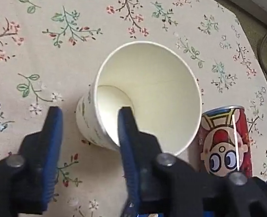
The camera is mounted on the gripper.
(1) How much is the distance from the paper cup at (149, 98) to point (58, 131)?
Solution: I'd say 97 mm.
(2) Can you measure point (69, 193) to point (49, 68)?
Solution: Estimated: 104 mm.
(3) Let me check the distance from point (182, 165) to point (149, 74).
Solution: It's about 97 mm.
